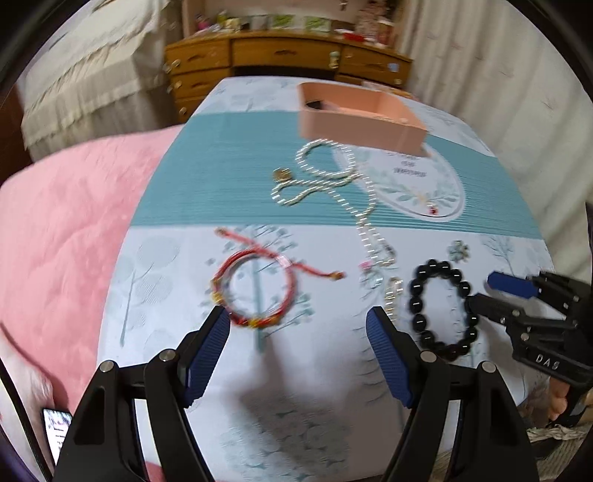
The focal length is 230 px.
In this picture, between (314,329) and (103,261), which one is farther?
(103,261)

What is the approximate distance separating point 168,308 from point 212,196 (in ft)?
0.39

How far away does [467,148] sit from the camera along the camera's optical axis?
0.35 meters

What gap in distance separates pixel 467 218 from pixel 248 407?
32.4 centimetres

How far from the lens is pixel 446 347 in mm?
147

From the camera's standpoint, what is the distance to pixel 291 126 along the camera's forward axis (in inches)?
11.63

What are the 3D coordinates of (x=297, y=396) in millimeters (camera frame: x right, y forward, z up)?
(2, 137, -101)

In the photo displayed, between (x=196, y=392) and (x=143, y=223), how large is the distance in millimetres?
196

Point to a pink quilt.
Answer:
[66, 237]

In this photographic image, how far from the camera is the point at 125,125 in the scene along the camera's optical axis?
86.9cm

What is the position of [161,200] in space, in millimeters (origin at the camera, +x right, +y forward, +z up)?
(-146, 215, 56)

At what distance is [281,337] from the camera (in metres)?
0.16

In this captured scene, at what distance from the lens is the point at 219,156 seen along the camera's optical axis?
0.25 meters

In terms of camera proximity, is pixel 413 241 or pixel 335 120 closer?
pixel 413 241

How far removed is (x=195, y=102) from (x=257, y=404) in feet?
4.27

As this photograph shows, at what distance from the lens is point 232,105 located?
32.8cm

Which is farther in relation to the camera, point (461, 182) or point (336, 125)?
point (461, 182)

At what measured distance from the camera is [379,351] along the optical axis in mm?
96
